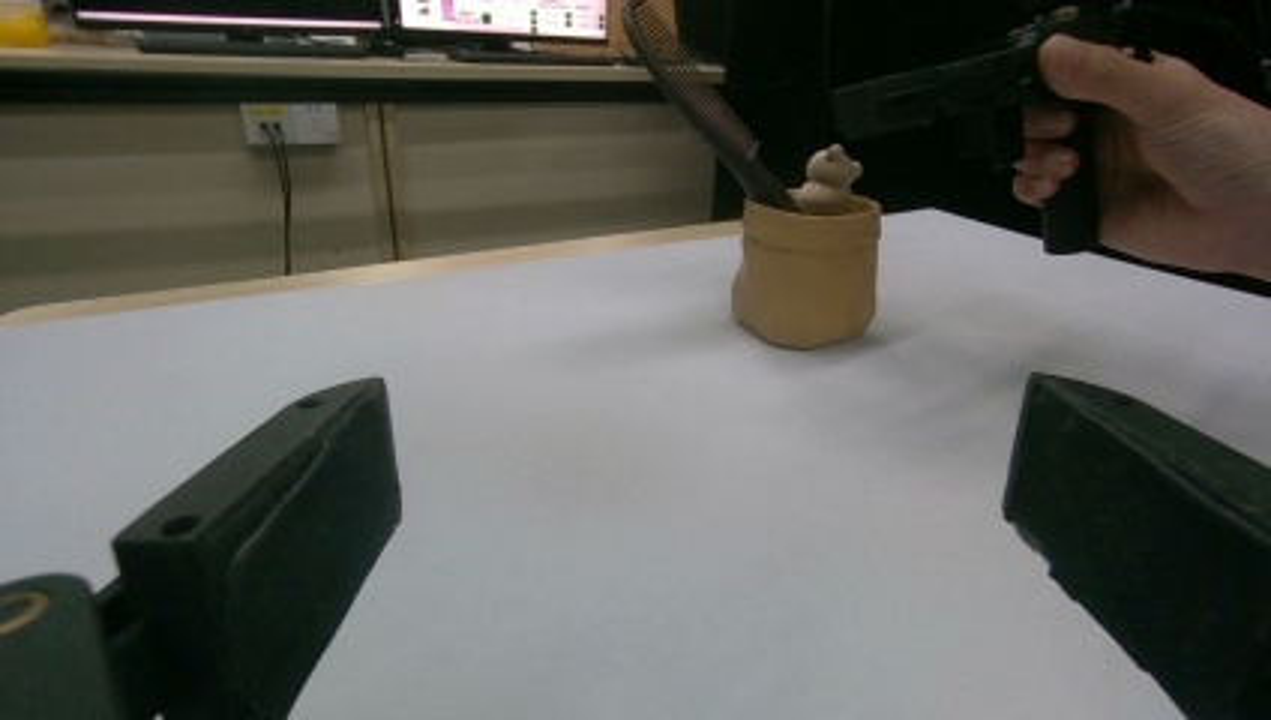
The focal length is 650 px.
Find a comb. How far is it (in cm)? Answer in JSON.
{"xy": [681, 82], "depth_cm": 33.5}
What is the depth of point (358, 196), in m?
1.44
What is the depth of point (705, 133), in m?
0.34
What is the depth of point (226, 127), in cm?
125.8
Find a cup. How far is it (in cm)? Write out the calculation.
Location: (804, 283)
Opposite edges: (740, 266), (874, 276)
Apparent span = √((874 − 740)² + (276 − 266)²) = 134 px
Real span ≈ 7.6 cm
Depth = focal length × real span ÷ apparent span = 650 × 7.6 ÷ 134 = 36.9 cm
